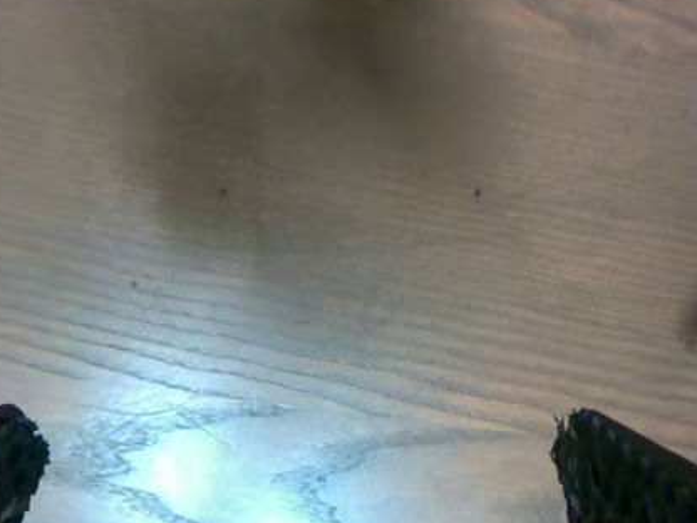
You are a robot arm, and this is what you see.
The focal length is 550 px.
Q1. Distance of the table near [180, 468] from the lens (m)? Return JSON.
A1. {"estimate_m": 0.231}

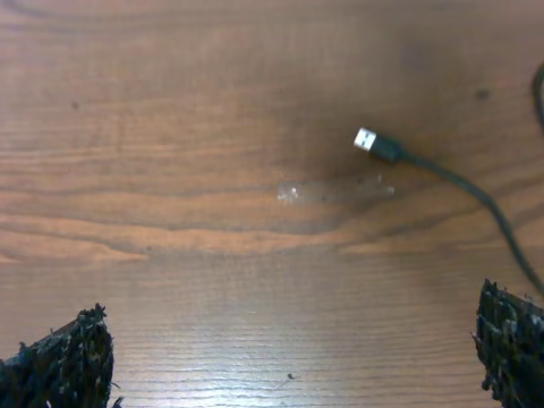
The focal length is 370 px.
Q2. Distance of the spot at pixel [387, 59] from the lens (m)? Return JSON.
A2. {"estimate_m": 0.283}

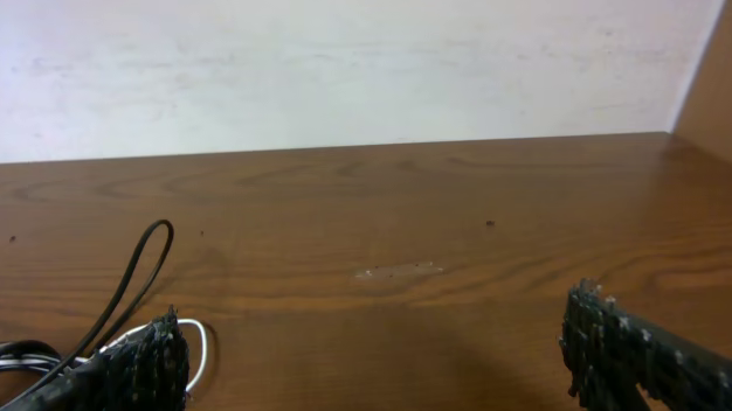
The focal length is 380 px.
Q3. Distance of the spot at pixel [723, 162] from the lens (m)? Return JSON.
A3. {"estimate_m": 0.550}

